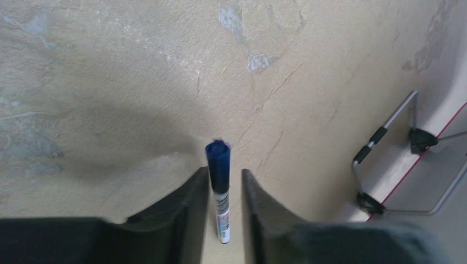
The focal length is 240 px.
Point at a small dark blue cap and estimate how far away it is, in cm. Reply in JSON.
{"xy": [218, 148], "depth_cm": 11.3}
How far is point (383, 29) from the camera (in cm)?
23.5
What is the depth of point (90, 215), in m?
0.139
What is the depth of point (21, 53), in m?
0.095
